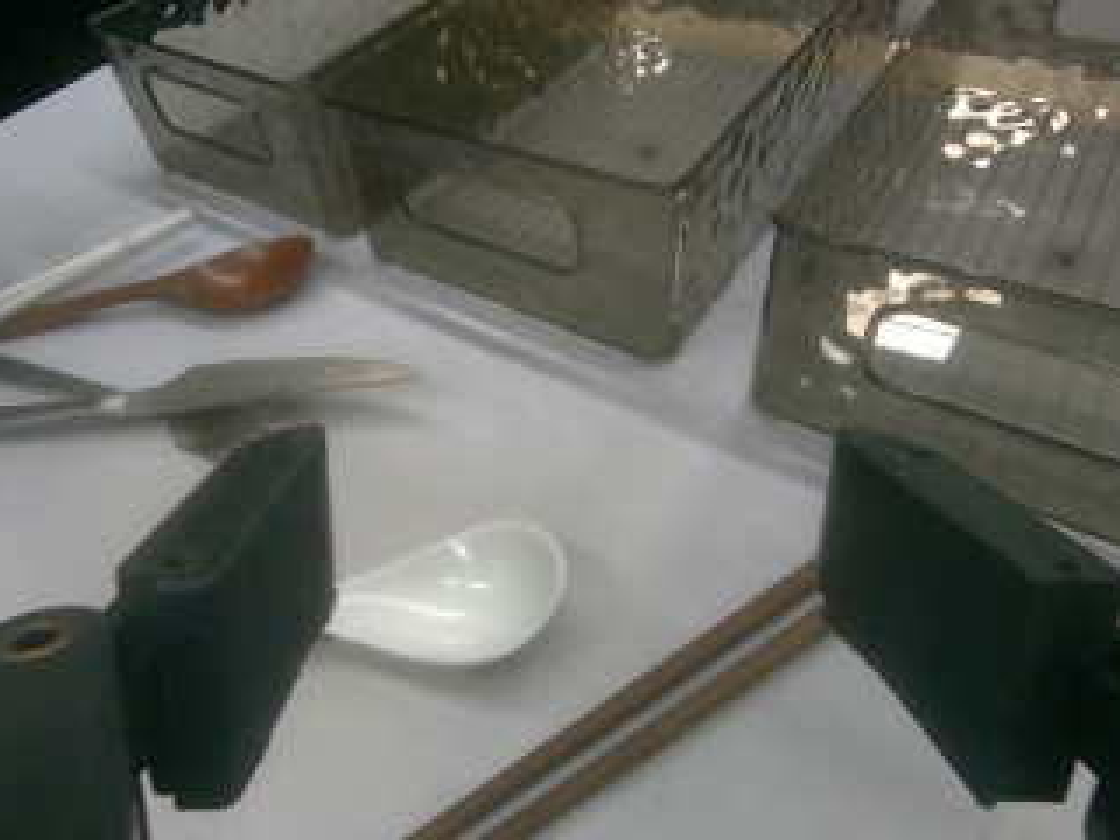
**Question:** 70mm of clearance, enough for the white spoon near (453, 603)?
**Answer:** yes

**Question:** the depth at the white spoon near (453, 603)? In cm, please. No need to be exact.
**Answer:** 23cm

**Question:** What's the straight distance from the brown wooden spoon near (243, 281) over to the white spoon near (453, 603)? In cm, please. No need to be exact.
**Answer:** 18cm

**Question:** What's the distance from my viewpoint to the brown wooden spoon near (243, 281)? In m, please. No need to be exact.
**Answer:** 0.32m

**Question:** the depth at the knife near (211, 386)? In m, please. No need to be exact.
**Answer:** 0.29m

